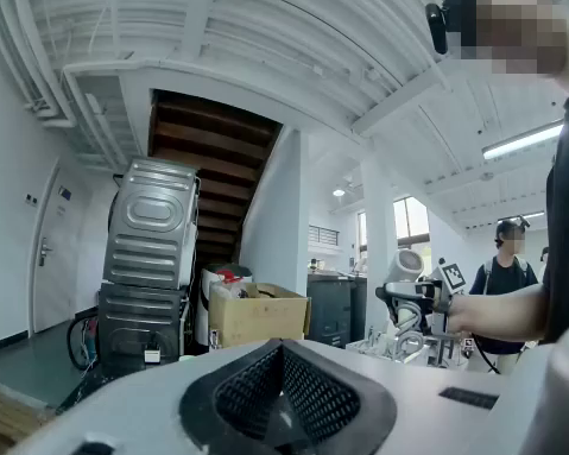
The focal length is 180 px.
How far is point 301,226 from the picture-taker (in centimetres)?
143.4

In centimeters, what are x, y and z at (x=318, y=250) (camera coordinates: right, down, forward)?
(80.2, 51.6, 409.4)

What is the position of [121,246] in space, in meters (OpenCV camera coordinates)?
(-0.970, 0.086, 0.841)

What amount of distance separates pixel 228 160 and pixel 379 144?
1.872 meters

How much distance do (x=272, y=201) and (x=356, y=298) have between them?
1388mm

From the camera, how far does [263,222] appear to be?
216.3cm

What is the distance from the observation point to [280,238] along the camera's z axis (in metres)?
1.652

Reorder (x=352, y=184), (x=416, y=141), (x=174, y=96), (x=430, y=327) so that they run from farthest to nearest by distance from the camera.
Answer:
(x=352, y=184), (x=416, y=141), (x=174, y=96), (x=430, y=327)

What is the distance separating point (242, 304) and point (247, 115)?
5.940 ft

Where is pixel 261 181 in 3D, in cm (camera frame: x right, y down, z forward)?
(-27.6, -57.7, 219.9)

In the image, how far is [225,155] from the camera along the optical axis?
6.224ft

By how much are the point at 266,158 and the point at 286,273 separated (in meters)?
1.304

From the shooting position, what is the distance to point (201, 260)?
278.5 cm

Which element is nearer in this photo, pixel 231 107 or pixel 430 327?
pixel 430 327

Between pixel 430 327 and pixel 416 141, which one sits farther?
pixel 416 141

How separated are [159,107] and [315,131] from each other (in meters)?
1.518

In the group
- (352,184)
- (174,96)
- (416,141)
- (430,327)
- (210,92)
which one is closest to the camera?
(430,327)

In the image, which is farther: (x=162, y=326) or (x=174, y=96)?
(x=174, y=96)

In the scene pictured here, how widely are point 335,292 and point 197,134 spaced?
6.860 feet

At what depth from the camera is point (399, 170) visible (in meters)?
2.210

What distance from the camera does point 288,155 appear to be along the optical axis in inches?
73.33

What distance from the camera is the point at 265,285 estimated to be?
1445 millimetres

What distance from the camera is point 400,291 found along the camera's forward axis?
0.987ft
